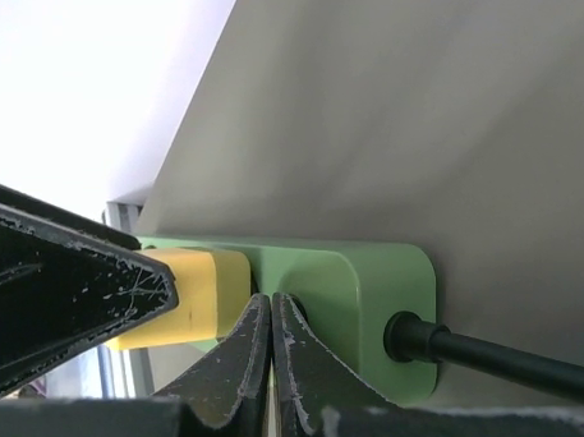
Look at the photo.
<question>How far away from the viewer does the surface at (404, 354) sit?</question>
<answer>It's roughly 121mm from the lens.</answer>
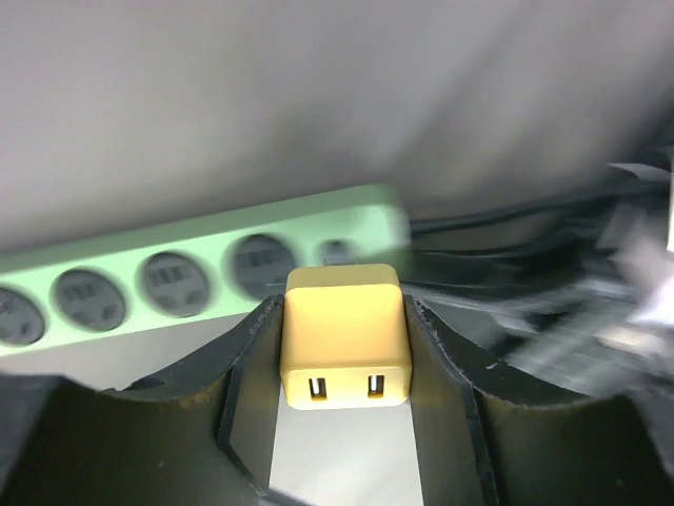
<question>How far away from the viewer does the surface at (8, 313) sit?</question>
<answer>It's roughly 212mm from the lens.</answer>
